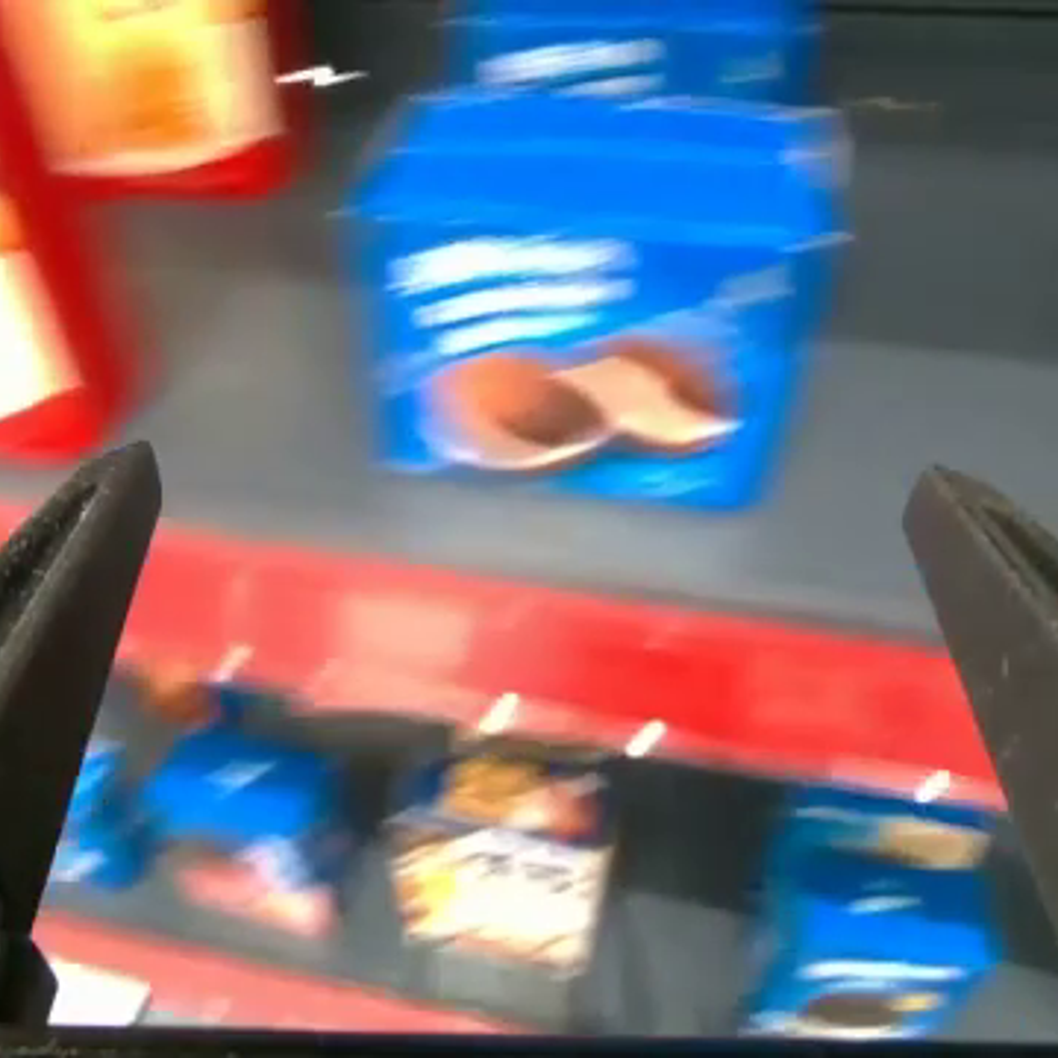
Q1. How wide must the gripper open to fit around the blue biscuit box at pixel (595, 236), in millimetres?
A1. Just about 117 millimetres.

